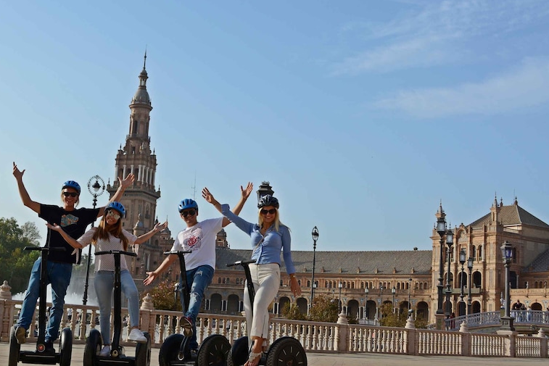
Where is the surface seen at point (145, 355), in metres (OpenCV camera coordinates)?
(-1.40, 1.88, 8.27)

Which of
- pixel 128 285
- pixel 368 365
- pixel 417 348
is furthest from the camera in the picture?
pixel 417 348

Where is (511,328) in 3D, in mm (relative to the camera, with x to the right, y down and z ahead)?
(10731, 6600, 34702)

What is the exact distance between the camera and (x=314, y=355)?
20.5m

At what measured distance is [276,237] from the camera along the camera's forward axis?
8091 millimetres

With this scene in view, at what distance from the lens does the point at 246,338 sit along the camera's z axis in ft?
26.7

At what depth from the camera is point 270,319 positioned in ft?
63.0

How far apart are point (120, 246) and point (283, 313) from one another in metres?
71.6

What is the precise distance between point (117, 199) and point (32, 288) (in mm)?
1476

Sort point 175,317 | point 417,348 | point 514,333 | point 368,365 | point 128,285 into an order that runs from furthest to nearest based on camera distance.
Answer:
1. point 514,333
2. point 417,348
3. point 175,317
4. point 368,365
5. point 128,285

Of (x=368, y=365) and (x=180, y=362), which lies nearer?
(x=180, y=362)

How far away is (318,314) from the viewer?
66678 mm

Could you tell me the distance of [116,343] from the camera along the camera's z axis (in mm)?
8201

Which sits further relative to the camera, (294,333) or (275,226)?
(294,333)

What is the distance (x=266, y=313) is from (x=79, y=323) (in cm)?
1503

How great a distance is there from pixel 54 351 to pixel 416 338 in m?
19.9

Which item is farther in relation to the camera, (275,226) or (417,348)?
(417,348)

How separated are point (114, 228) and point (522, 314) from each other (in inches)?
1850

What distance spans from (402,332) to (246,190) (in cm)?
1871

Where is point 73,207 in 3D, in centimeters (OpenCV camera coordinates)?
(-234, 29, 887)

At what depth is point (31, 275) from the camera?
8587 millimetres

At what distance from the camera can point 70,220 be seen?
28.3 feet

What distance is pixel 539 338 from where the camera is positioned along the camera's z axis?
35285 mm
